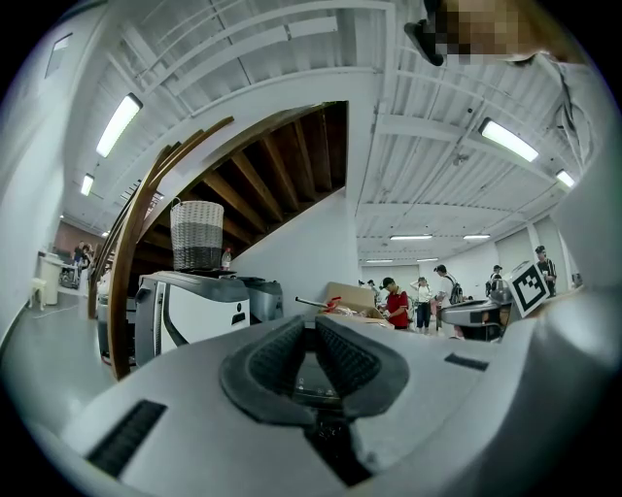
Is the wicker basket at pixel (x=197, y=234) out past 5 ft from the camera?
No.

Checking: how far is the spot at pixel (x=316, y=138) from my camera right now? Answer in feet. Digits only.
4.0

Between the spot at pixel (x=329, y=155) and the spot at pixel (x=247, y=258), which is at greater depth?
spot at pixel (x=247, y=258)

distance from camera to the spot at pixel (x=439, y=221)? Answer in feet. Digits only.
10.5

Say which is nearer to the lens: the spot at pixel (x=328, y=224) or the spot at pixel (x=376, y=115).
spot at pixel (x=376, y=115)

